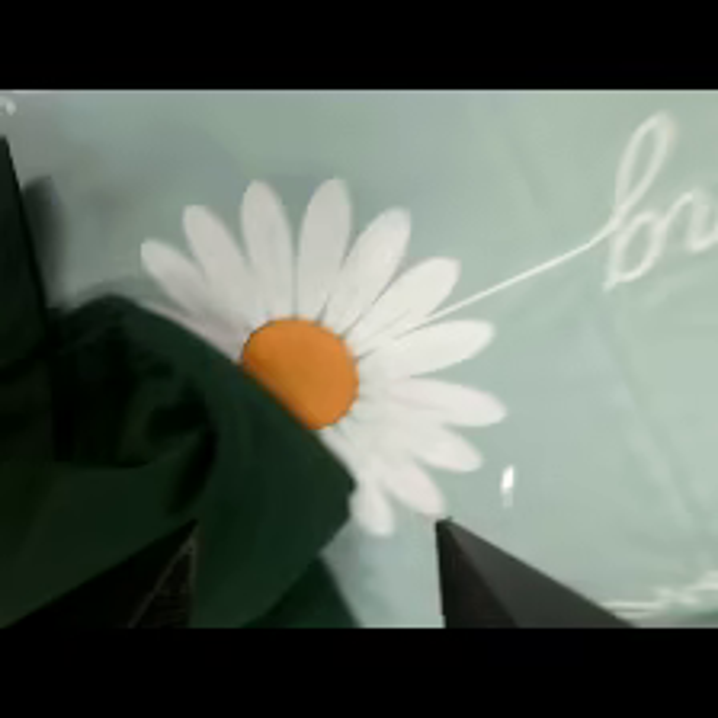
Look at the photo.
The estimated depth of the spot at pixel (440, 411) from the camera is 23.9 cm.
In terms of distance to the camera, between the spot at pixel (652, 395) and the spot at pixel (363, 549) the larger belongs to the spot at pixel (363, 549).
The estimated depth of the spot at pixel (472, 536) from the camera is 18.3 cm.
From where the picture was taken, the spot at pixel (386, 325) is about 23.1 cm away.
